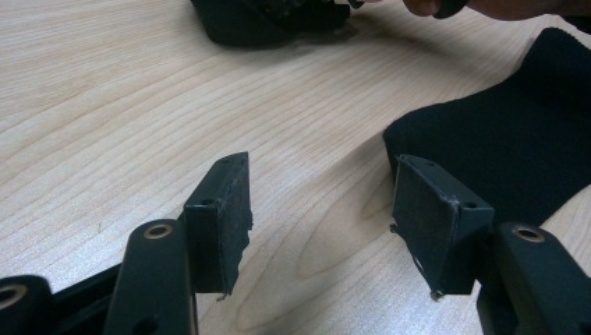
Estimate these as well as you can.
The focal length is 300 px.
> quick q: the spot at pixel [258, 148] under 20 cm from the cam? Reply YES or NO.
YES
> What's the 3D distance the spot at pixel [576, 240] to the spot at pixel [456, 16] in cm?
~20.6 cm
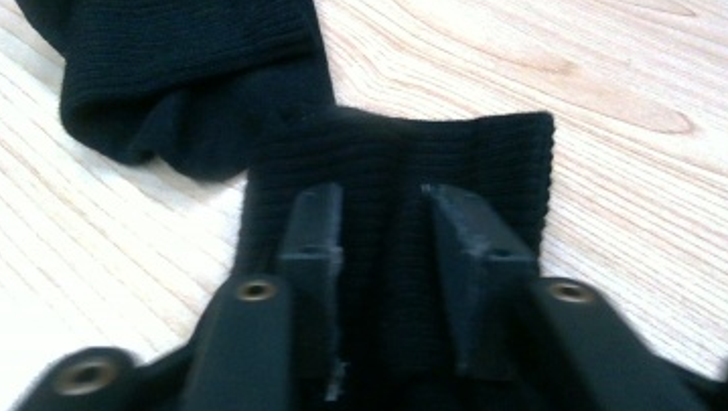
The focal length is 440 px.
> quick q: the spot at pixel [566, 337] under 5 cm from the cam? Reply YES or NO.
NO
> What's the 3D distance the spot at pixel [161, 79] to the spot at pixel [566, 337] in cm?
~11.6 cm
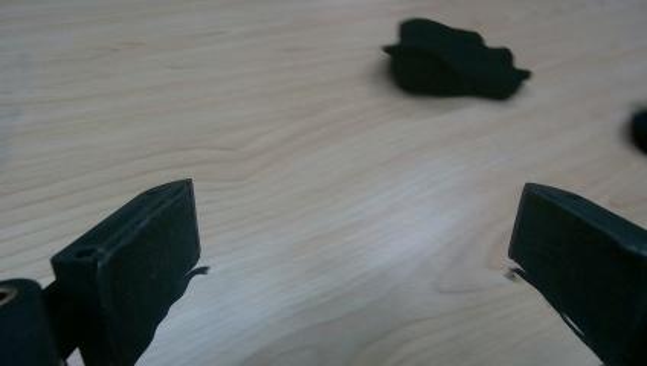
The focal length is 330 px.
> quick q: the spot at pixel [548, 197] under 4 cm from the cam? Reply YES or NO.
NO
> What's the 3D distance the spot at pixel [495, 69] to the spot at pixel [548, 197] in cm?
~18.3 cm
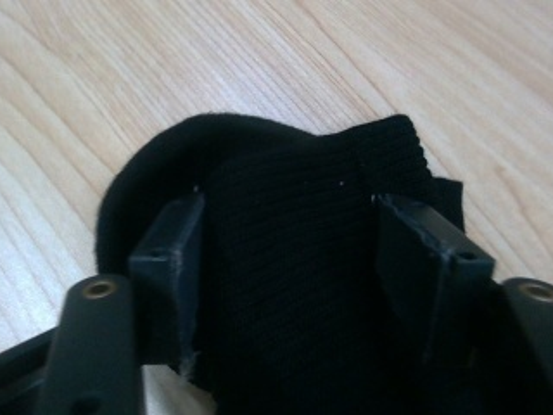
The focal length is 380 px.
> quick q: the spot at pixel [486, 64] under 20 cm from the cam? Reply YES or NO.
YES
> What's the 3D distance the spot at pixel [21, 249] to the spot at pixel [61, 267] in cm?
~1.3 cm
